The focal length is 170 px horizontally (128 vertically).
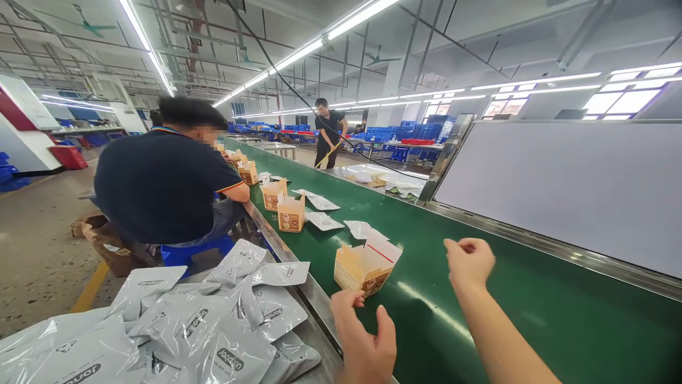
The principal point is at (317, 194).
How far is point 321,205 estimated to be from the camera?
705mm

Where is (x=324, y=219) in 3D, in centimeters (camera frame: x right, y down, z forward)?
(2.5, 11.9, 61.4)

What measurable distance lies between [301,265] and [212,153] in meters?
0.651

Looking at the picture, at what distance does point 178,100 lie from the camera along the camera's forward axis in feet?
1.950

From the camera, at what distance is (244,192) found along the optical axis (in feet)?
2.427

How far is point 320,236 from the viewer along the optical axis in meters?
0.575

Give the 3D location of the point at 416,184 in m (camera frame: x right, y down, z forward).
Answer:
(0.640, -0.084, 1.086)

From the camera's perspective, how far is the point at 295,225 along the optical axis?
21.19 inches

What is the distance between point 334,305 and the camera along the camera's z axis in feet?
0.757

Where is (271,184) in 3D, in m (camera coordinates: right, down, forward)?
(-0.179, -0.051, 0.664)

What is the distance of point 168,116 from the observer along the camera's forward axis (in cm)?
61.3

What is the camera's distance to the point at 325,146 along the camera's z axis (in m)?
2.799

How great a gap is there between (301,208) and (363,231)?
0.215 meters

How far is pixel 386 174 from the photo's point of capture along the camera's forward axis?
4.135ft

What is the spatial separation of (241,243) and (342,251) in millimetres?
293
